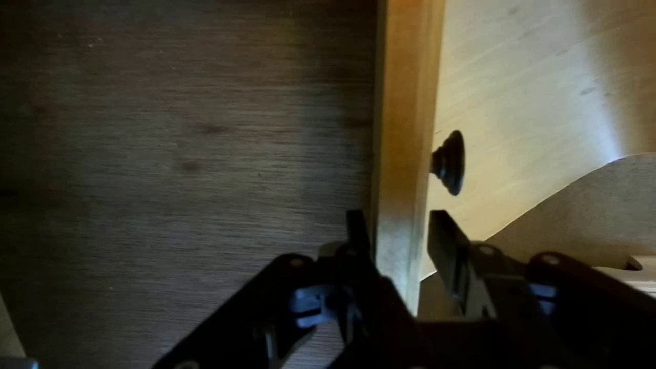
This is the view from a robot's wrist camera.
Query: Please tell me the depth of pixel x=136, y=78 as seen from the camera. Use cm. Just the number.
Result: 20.6
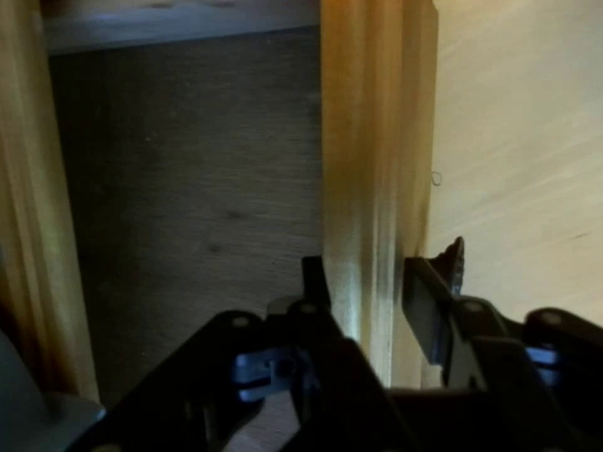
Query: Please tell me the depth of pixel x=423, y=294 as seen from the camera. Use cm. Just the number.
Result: 14.8
